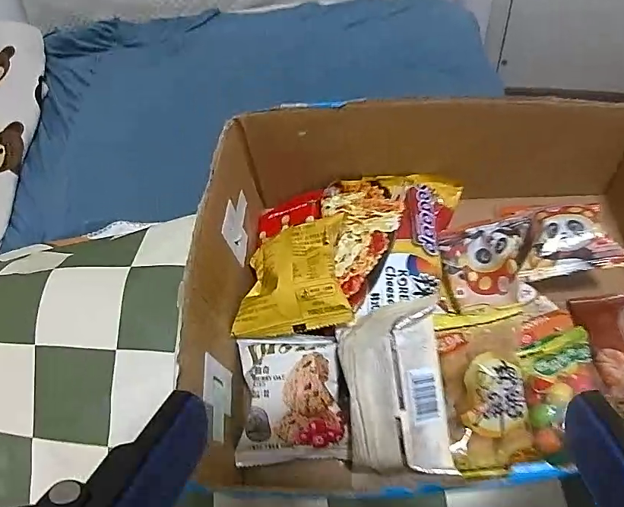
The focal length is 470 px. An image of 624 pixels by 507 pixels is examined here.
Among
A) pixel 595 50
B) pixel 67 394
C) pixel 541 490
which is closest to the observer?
pixel 541 490

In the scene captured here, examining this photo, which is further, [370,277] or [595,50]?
[595,50]

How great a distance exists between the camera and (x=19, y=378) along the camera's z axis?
1.007ft

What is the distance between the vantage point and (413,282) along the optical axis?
0.299 metres

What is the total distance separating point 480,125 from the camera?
0.311 m

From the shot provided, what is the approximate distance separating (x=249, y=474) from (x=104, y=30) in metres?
1.449

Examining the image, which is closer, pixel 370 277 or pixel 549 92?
pixel 370 277

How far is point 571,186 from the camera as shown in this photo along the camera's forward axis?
350 mm

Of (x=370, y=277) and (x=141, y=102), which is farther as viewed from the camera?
(x=141, y=102)

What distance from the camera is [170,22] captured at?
1284 millimetres

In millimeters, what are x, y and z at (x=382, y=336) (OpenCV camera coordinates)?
(37, 44, 246)

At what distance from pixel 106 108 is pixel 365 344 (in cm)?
109.0

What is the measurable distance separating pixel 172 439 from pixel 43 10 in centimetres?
170.4

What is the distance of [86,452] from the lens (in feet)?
0.926

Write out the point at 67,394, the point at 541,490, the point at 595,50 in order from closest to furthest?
1. the point at 541,490
2. the point at 67,394
3. the point at 595,50

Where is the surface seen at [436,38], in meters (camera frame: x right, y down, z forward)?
(0.314, -0.575, 1.118)

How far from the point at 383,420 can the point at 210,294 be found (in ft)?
0.403

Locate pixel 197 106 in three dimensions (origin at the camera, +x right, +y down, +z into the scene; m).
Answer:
(-0.277, -0.345, 1.049)

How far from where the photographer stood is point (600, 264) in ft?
0.905

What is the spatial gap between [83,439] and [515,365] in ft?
0.969

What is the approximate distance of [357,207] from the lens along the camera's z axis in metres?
0.340

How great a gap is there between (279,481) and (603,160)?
0.345 m

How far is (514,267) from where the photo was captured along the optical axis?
28.8 cm
